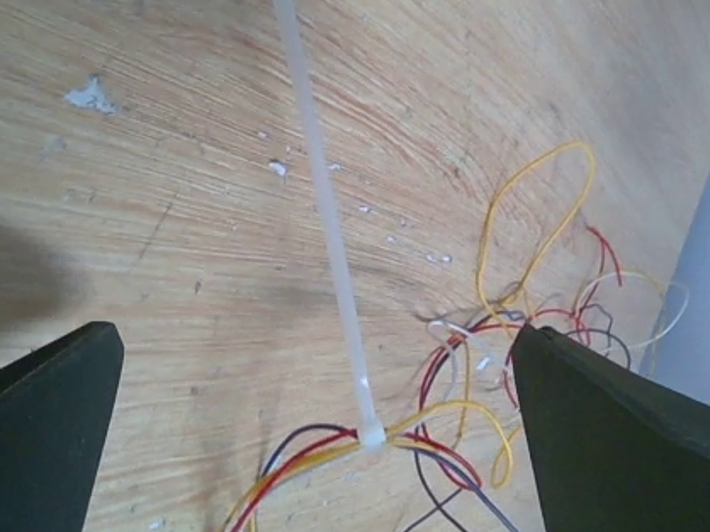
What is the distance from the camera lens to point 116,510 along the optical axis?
185mm

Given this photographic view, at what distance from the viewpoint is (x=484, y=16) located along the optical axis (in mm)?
271

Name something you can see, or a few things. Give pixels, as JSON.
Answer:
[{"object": "white zip tie", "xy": [309, 147]}, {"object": "wires", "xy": [449, 427]}]

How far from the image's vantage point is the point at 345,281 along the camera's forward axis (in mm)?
247

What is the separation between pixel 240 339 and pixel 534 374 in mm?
101

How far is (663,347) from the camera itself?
886 mm

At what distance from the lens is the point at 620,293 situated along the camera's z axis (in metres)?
0.625

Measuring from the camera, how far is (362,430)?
0.291m

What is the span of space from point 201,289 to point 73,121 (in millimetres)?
62

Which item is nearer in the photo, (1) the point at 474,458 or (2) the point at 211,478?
(2) the point at 211,478

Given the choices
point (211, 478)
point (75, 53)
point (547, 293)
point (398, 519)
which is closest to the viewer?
point (75, 53)

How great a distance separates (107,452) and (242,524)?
0.076m

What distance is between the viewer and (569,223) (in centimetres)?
43.9

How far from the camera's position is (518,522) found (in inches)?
22.91

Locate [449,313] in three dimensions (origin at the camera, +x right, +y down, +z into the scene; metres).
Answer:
(0.046, 0.023, 0.331)

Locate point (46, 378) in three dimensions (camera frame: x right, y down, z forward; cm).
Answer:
(-5.1, 1.9, 10.7)

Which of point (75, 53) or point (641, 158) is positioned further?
point (641, 158)

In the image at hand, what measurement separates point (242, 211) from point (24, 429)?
0.336 feet
